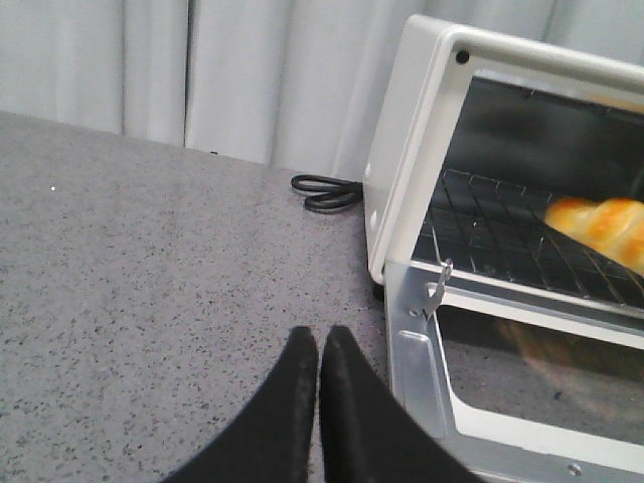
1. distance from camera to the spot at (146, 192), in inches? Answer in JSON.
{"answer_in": 18.7}
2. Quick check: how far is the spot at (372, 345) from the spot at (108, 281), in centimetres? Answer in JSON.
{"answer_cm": 18.6}
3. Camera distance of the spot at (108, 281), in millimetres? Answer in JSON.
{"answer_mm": 341}
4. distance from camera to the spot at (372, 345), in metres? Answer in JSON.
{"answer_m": 0.331}
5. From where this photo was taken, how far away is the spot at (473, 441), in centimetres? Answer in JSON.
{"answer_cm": 22.9}
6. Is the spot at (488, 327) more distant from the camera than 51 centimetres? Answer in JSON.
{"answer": false}
